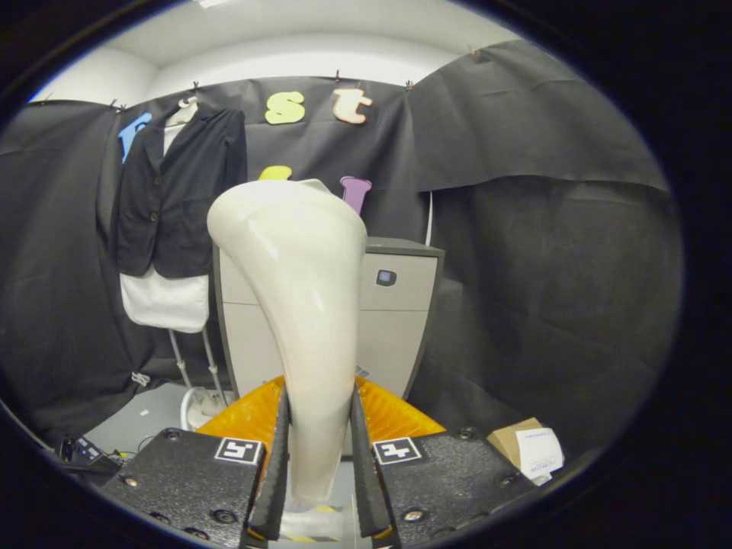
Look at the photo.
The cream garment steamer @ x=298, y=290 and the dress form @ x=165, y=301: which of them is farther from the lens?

dress form

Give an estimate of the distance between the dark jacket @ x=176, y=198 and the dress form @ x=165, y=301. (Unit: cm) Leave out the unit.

32.5

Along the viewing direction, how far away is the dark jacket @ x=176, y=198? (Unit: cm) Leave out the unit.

48.9

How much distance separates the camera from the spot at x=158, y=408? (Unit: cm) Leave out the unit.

83.5

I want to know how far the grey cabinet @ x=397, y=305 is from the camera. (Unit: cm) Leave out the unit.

59.0

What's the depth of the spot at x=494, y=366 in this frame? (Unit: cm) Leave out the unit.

73.5

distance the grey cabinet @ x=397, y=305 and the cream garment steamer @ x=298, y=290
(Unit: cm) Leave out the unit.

48.7

